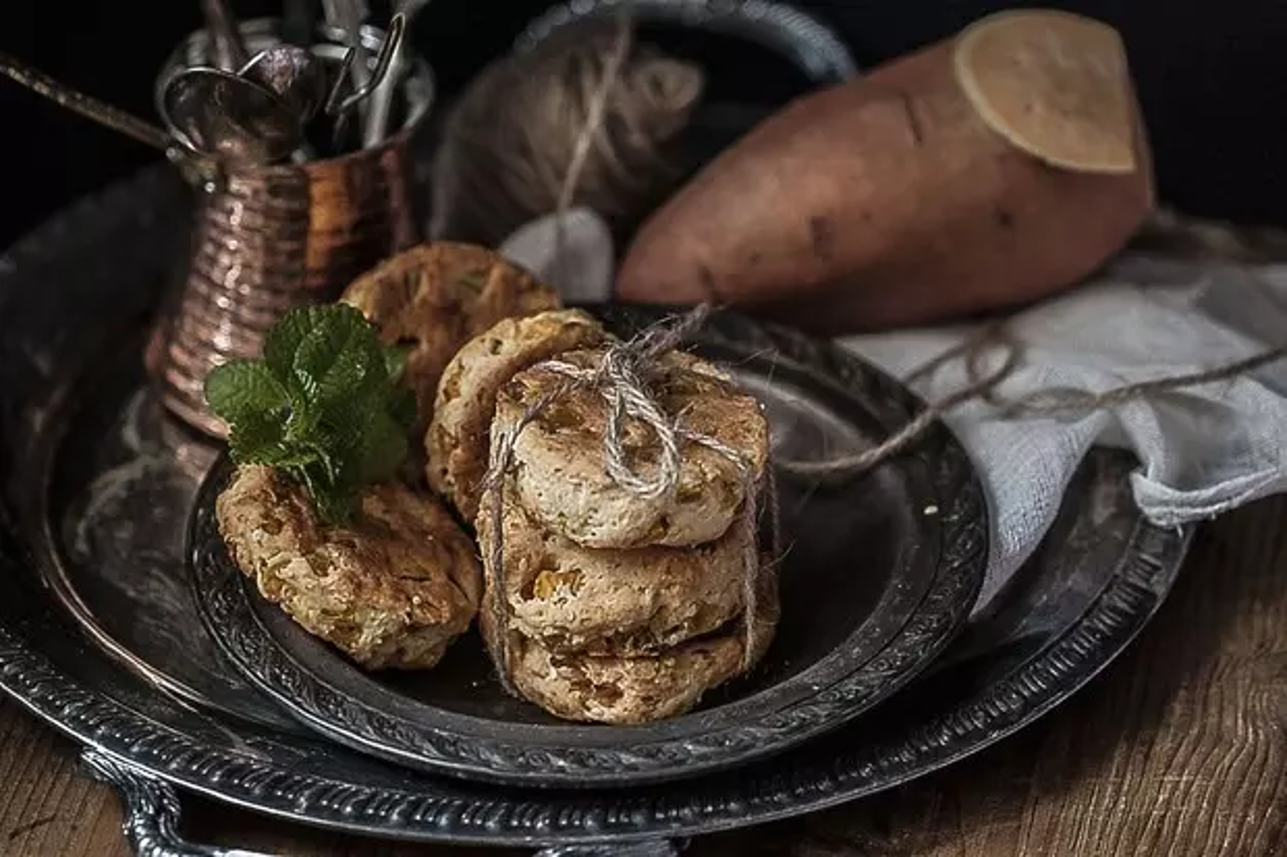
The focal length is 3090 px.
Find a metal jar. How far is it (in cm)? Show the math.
Pixel: (281, 235)
Edge pixels: (165, 405), (409, 57)
Span in pixels = √((409 - 165)² + (405 - 57)²) = 425 px
Physical span ≈ 12.4 cm
Distance = focal length × physical span / span in pixels = 3090 × 12.4 / 425 = 90.2 cm
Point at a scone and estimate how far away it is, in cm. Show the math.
Pixel: (638, 675)
Edge pixels: (517, 689), (767, 648)
Span in pixels = √((767 - 517)² + (689 - 648)²) = 253 px
Physical span ≈ 6.4 cm
Distance = focal length × physical span / span in pixels = 3090 × 6.4 / 253 = 78.2 cm
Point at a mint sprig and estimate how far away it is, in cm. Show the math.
Pixel: (318, 405)
Edge pixels: (264, 341), (389, 476)
Span in pixels = √((389 - 264)² + (476 - 341)²) = 184 px
Physical span ≈ 4.8 cm
Distance = focal length × physical span / span in pixels = 3090 × 4.8 / 184 = 80.6 cm
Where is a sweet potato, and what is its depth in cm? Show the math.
Pixel: (916, 185)
Edge pixels: (617, 281), (1140, 119)
Span in pixels = √((1140 - 617)² + (281 - 119)²) = 548 px
Physical span ≈ 16.8 cm
Distance = focal length × physical span / span in pixels = 3090 × 16.8 / 548 = 94.7 cm
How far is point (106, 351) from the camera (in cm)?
95.4
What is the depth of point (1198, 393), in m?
0.901
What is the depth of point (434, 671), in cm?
81.1
